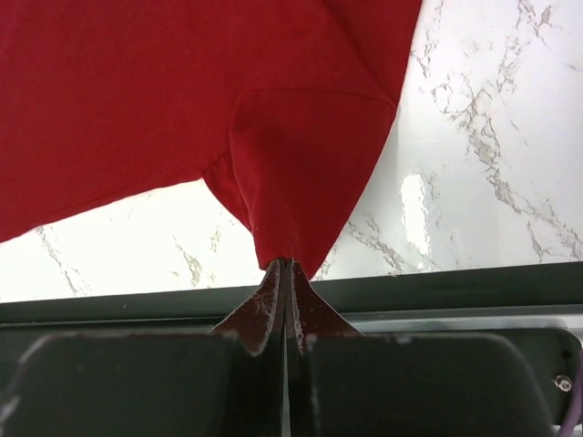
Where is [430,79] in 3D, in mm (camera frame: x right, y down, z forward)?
(104, -103, 260)

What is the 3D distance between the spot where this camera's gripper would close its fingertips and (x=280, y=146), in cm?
14.1

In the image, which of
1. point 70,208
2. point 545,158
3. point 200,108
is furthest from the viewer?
point 70,208

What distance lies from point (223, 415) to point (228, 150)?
28.2 cm

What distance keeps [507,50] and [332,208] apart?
165 mm

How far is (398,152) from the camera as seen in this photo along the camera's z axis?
0.893ft

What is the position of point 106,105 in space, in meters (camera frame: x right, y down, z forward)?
(-0.170, -0.106, 0.327)

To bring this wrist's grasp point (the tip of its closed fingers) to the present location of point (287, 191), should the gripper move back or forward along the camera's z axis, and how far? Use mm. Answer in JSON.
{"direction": "forward", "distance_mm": 91}

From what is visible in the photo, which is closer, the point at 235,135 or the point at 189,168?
the point at 235,135

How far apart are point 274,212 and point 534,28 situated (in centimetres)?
21.8

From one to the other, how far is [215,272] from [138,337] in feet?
0.974

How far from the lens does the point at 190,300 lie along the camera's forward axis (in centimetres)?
33.5

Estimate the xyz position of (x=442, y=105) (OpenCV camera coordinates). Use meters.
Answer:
(0.112, -0.084, 0.261)

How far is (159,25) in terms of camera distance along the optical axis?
30.4 cm

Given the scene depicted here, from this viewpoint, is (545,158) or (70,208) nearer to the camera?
(545,158)

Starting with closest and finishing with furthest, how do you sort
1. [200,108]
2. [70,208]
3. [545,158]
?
1. [545,158]
2. [200,108]
3. [70,208]

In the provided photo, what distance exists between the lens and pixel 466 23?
250 mm

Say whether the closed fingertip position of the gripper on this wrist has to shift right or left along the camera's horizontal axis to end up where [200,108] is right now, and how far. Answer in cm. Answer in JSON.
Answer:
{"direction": "left", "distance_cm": 7.4}

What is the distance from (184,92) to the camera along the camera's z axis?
306mm

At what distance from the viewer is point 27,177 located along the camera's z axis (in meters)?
0.360

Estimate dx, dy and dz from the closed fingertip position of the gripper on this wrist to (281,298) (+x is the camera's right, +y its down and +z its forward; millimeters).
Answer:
(0, 2, -47)

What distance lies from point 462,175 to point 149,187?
10.44 inches

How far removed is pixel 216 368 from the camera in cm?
3.2

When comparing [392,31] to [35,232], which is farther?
[35,232]

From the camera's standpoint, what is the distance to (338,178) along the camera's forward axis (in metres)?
0.267

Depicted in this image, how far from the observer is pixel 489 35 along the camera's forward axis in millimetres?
247

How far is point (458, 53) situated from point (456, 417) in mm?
284
